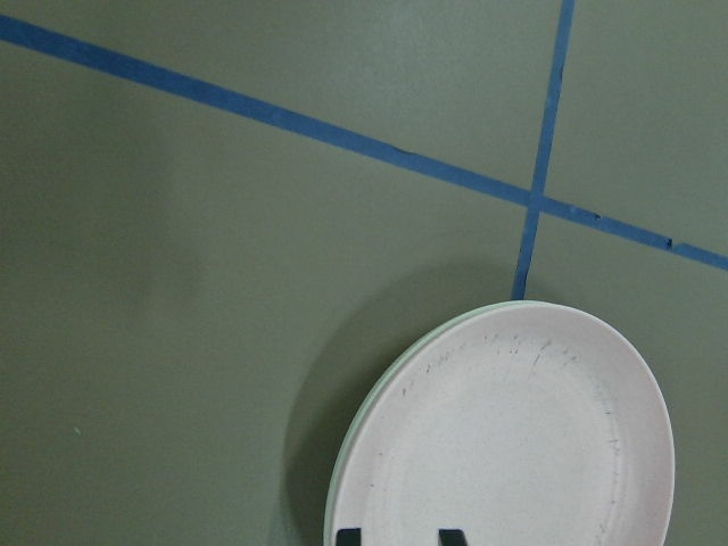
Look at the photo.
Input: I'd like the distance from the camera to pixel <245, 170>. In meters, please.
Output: Roughly 0.257 meters from the viewpoint.
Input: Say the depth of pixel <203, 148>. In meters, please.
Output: Somewhere near 0.249 meters.
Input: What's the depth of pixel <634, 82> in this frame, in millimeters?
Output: It's about 356 millimeters away.
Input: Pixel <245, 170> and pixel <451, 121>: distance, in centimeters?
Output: About 12.2 centimeters apart.
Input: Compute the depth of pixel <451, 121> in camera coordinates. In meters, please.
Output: Around 0.301 meters.
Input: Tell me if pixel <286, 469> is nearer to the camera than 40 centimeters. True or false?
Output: True
